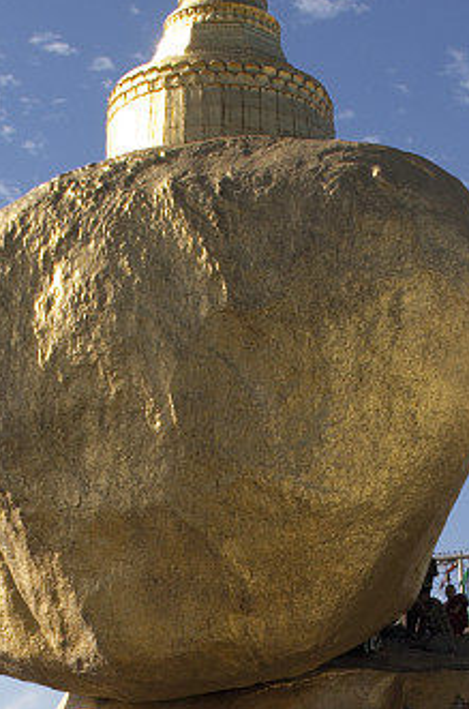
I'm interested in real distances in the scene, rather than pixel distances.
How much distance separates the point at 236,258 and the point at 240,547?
8.64 feet

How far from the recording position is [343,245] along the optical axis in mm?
13951

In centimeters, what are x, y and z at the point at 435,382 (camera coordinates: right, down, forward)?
(187, 26, 1414)

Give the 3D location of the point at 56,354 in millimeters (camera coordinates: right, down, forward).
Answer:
(-1649, 0, 14125)

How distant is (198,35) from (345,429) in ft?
30.1

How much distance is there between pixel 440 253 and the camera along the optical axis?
14251mm

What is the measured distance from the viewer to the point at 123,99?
21306 millimetres

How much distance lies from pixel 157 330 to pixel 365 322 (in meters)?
1.89

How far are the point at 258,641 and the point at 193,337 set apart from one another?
292 centimetres

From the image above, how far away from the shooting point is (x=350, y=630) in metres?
14.7

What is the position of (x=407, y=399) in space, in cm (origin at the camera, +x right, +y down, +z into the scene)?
(160, 41, 1400)

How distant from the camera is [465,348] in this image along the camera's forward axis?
1434 cm

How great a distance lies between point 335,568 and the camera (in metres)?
14.0

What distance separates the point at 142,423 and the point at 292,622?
235cm

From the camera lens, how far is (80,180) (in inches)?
595

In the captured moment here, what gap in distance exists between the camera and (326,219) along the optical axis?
14040 mm

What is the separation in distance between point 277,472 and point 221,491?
529 millimetres

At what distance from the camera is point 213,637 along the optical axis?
14.0 metres
